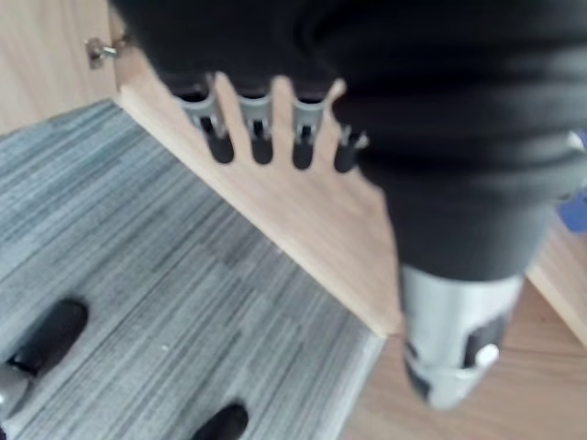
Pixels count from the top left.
Question: depth of pixel (266, 67)
Reply in plain English.
Answer: The camera is 2.4 inches from pixel (266, 67).

Question: 0.7 inches — is pixel (539, 130) closer than that to the camera? Write 1 for yes and 0 for no.
Answer: 0

Question: checking depth order, pixel (383, 300) or pixel (529, 376) nearer the camera? Reply in plain English.
Answer: Pixel (529, 376) is nearer the lens.

Question: Give me the range from the camera to pixel (347, 391). Reply in plain English.
Answer: Estimated at 26.6 inches.

Question: Find the real distance, not the image one, between pixel (347, 391) and pixel (266, 67). Reply in plain English.
Answer: Roughly 30.1 inches.

